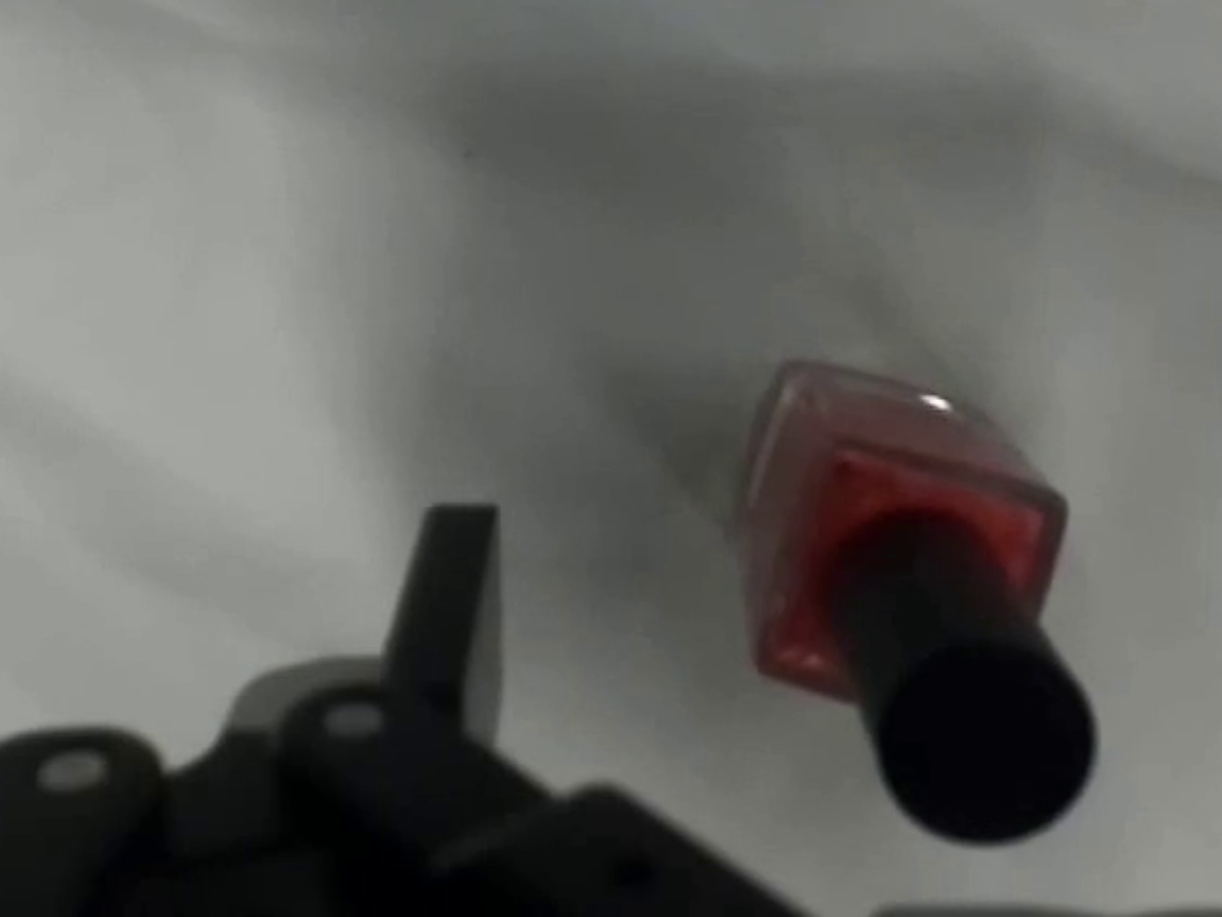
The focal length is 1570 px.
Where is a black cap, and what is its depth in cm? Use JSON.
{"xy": [978, 718], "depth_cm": 12.5}
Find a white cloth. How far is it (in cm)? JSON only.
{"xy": [129, 59], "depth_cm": 19.2}
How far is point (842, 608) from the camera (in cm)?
15.2
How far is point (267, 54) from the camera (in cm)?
19.2
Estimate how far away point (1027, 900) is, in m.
0.212
